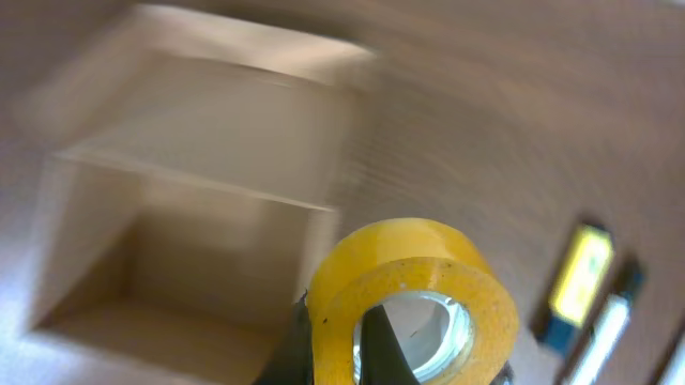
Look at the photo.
Compute the norm of the vector from pixel (x=356, y=201) to pixel (x=125, y=27).
Options: 134 millimetres | 194 millimetres | 282 millimetres
282 millimetres
When you look at this photo, can you tell me which of the two, pixel (x=79, y=164) or pixel (x=600, y=63), is positioned farther away from the camera that took it?
Options: pixel (x=79, y=164) | pixel (x=600, y=63)
pixel (x=600, y=63)
Say how far pixel (x=653, y=219) is from pixel (x=600, y=63).
Options: 82 millimetres | 146 millimetres
146 millimetres
depth of pixel (x=343, y=275)
Options: 85 millimetres | 11 millimetres | 43 millimetres | 22 millimetres
85 millimetres
